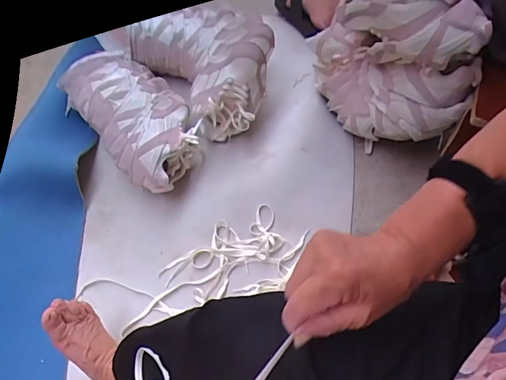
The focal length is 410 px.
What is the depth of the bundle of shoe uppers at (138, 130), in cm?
93.6
